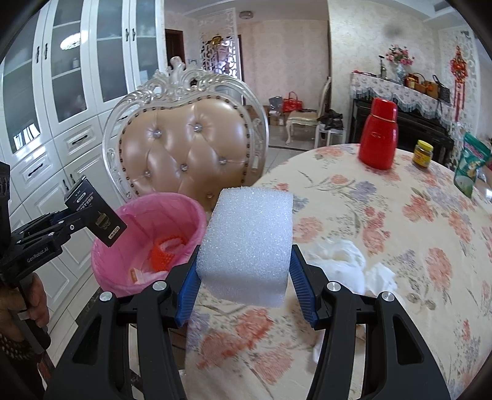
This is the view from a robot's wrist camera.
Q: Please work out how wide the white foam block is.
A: 50 mm, roughly.
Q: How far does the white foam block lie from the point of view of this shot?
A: I'd estimate 93 mm.
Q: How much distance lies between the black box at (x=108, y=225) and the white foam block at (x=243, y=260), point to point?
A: Around 184 mm, point to point.
